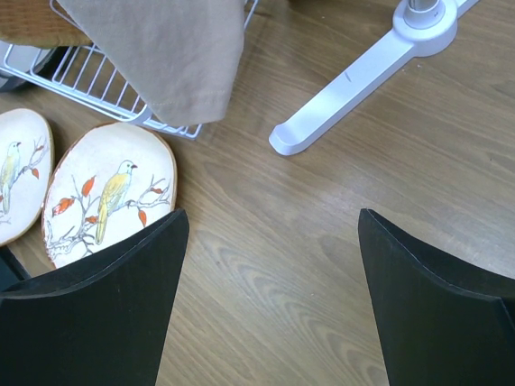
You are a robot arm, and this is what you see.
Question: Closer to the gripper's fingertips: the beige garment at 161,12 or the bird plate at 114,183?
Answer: beige garment

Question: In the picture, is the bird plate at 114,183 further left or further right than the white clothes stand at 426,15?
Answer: left

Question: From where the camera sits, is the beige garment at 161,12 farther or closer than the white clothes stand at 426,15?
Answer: closer

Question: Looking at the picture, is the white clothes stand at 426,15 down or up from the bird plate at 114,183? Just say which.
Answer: up

